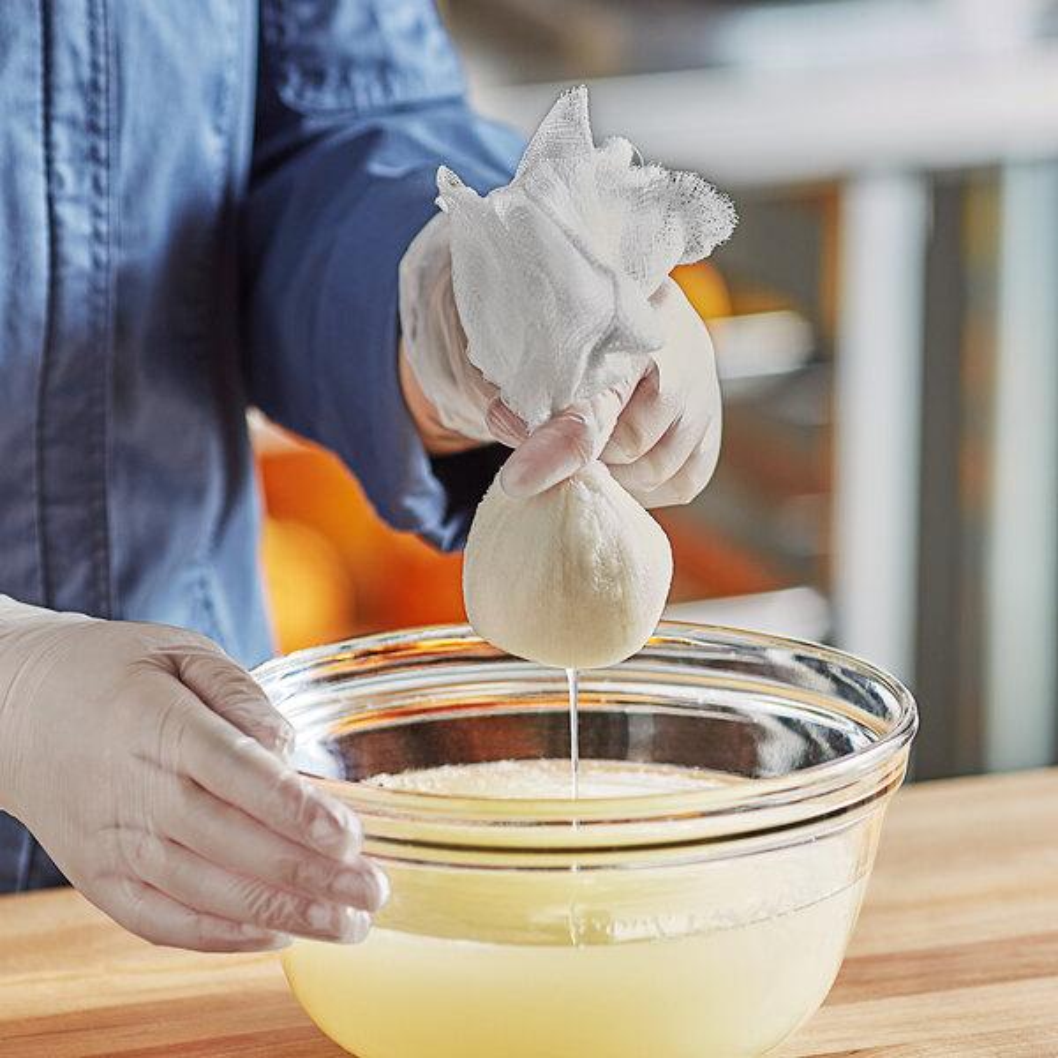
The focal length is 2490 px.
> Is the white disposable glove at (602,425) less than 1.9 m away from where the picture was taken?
Yes
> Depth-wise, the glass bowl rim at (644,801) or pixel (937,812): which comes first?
The glass bowl rim at (644,801)
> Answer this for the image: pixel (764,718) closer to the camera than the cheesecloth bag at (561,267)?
No
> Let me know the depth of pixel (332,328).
1.167 m
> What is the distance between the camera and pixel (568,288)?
0.824 m
